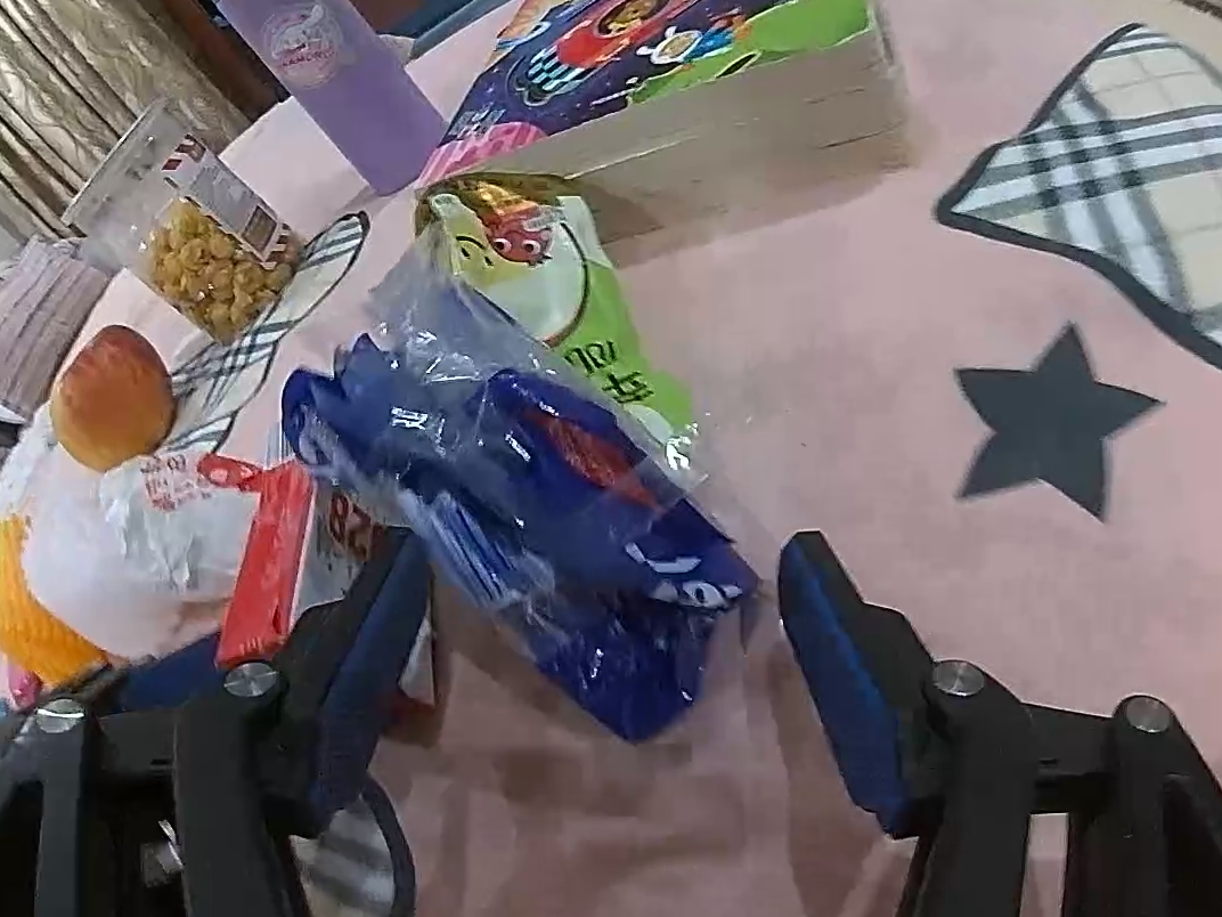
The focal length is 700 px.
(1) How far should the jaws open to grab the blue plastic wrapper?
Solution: 0.041 m
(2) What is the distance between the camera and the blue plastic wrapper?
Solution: 0.114 m
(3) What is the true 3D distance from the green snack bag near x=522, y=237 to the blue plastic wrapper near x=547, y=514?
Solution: 0.104 m
